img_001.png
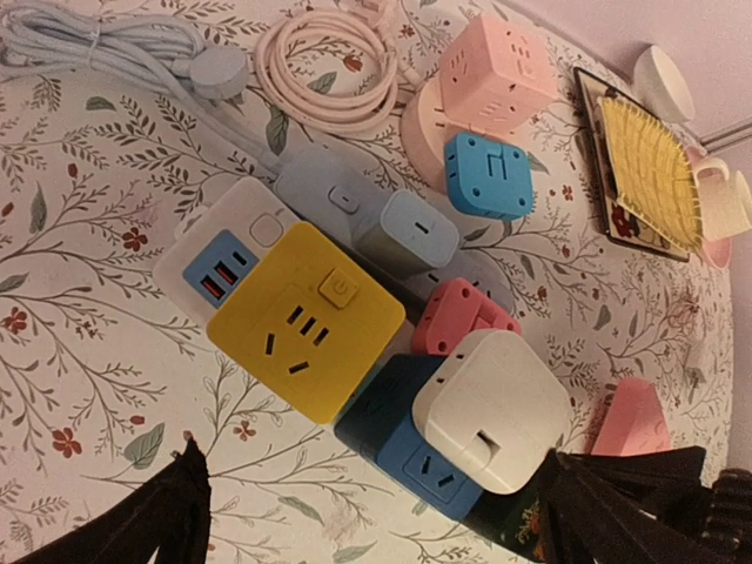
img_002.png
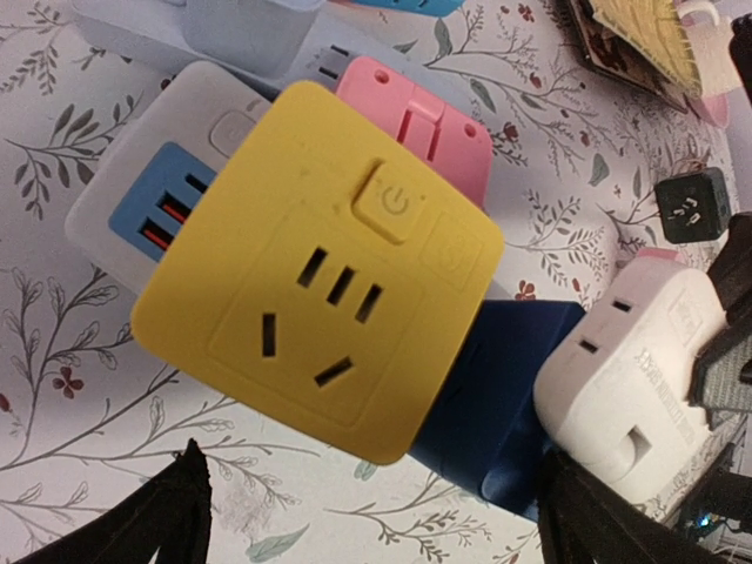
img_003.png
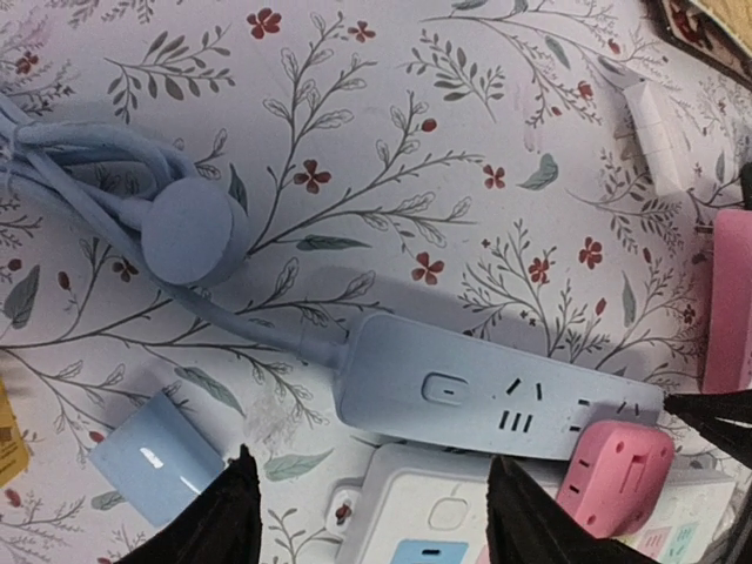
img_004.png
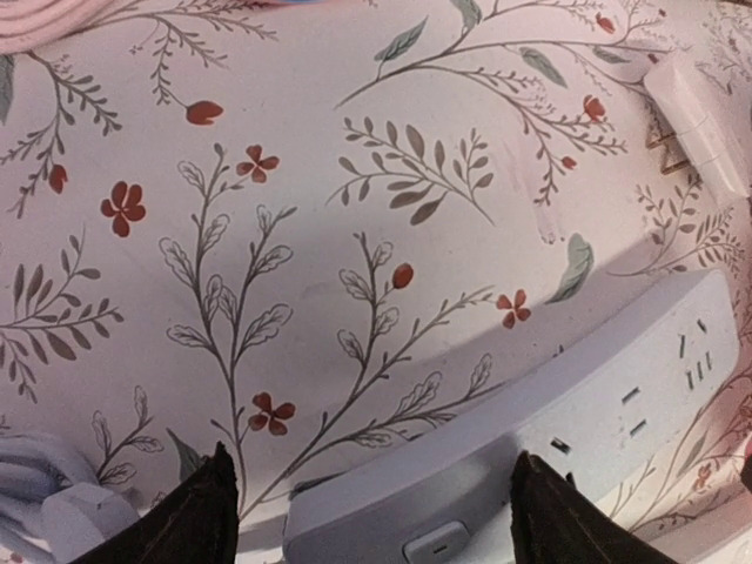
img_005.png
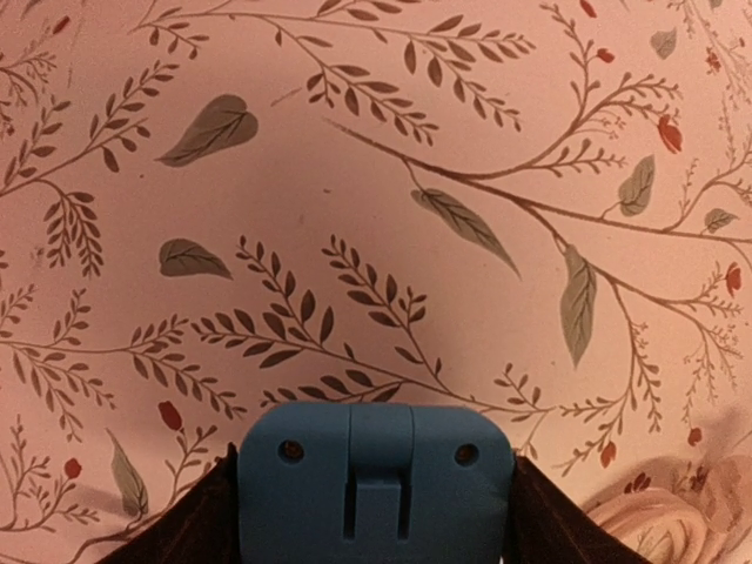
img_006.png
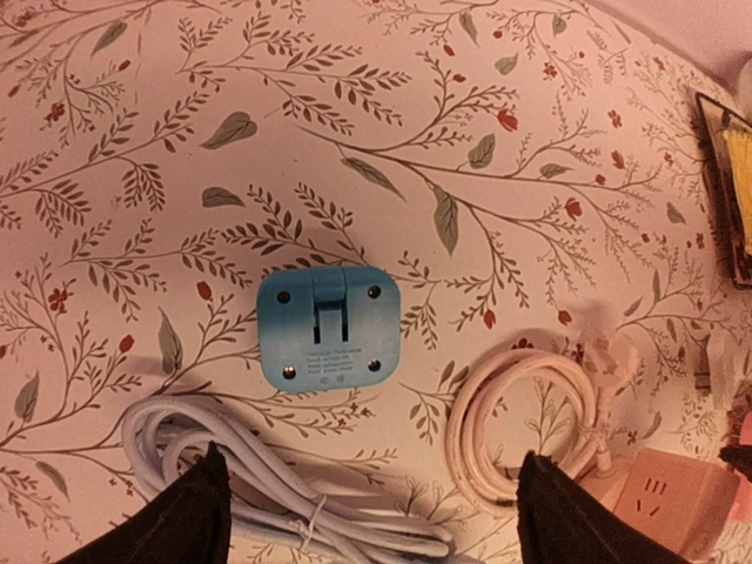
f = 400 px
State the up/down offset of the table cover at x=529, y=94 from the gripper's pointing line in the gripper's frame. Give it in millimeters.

Up: 96 millimetres

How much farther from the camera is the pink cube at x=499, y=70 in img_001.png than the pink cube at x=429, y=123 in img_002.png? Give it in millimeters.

79 millimetres

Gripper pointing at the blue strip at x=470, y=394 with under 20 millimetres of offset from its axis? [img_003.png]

Nope

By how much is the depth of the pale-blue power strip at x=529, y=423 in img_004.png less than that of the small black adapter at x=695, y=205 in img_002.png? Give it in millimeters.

158 millimetres

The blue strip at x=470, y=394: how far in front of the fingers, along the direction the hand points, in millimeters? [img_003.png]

Around 51 millimetres

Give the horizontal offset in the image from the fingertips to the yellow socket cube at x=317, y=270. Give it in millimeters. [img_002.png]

Left: 10 millimetres

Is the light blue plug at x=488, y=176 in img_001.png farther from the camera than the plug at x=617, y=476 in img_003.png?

Yep

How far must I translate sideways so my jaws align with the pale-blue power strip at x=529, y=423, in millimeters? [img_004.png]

Right: 41 millimetres

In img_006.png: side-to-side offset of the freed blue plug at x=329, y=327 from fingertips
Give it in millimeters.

Left: 20 millimetres

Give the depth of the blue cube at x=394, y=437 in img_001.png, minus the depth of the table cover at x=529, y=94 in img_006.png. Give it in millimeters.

-97 millimetres

